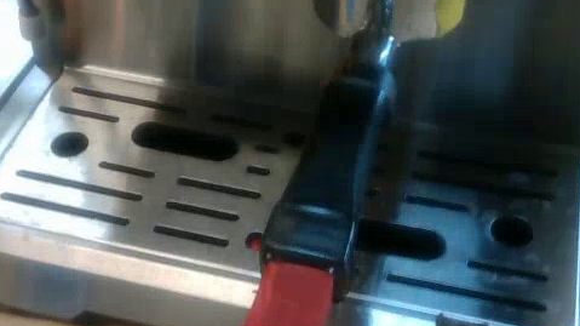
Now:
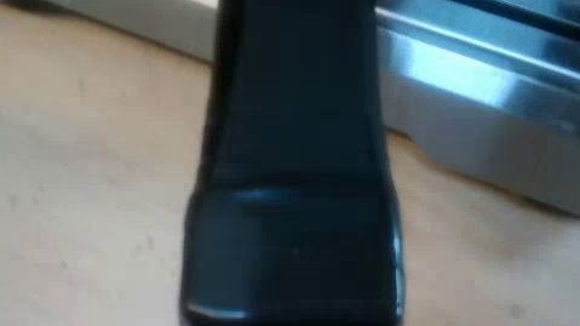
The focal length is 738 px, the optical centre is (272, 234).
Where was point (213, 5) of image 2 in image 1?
[247, 308]
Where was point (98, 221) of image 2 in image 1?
out of view
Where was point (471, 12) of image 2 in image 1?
[425, 292]
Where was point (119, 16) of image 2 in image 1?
[168, 320]
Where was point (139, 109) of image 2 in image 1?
out of view
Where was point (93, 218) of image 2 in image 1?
out of view
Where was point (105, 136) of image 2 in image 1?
out of view
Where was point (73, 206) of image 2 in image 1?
out of view
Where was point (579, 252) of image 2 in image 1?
out of view
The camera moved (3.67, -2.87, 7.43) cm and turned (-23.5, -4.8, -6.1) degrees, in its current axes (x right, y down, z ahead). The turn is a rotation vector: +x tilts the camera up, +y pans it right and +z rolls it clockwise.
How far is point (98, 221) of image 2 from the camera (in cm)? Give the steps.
Same point in image 1: out of view, so can't triangulate
Depth ≈ 27.7 cm
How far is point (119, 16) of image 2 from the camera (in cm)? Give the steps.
Same point in image 1: (168, 320)
Lens distortion: small
Without the rotation = (168, 320) rotated by (23.5, 4.8, 6.1) degrees = (236, 3)
Parallax in x = 236 - 119 = 117 px
Pixels from centre = 236 - 272 = -36 px
Depth = (focal length * move right - pixels from centre * move ahead) / parallax = (738 * 3.67 - (-36) * 7.43) / 117 = (2708.46 - (-267.48)) / 117 = 2975.94 / 117 = 25.4 cm
